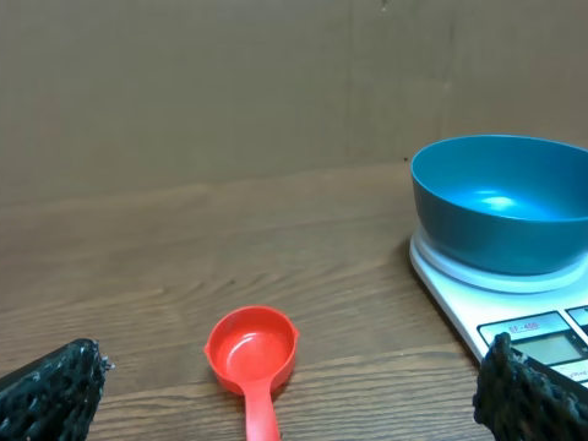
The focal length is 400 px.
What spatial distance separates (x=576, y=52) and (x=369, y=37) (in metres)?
0.323

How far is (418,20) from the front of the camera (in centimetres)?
53.7

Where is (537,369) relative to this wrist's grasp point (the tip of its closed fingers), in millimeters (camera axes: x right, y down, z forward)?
(48, -5, -18)

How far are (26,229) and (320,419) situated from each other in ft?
1.551

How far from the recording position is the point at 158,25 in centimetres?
50.2

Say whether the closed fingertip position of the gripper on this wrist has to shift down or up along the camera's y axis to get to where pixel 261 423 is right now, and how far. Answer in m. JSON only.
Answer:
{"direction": "down", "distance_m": 0.089}

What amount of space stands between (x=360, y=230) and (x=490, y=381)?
373mm

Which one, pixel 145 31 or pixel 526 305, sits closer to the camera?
pixel 526 305

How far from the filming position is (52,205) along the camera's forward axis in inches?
23.07

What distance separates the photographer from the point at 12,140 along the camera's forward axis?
0.551m

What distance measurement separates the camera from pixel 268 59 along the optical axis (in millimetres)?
539

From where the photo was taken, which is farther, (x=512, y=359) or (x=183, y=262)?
(x=183, y=262)

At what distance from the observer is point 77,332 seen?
1.154 ft

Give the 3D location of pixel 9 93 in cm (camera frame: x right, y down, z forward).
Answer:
(-37.4, -16.7, 52.0)

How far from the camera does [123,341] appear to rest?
33.9 cm

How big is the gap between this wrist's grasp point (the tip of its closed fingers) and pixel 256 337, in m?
0.229

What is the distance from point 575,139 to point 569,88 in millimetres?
91

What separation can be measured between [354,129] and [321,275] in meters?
0.290

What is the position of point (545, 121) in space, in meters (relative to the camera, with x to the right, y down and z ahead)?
(0.409, -0.160, 0.640)

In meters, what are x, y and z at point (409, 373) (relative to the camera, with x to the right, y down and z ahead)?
(0.085, 0.112, 0.290)

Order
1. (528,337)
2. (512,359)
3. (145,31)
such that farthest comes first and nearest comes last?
(145,31) → (528,337) → (512,359)

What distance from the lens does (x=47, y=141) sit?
55.7 cm

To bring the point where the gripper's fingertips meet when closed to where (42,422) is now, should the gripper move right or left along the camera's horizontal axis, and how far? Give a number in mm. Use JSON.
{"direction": "left", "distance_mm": 48}

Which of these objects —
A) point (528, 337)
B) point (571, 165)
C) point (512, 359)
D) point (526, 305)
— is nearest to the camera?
point (512, 359)

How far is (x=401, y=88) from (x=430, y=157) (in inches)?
9.47

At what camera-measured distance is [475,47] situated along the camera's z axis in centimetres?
56.5

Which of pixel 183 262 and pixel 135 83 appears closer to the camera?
pixel 183 262
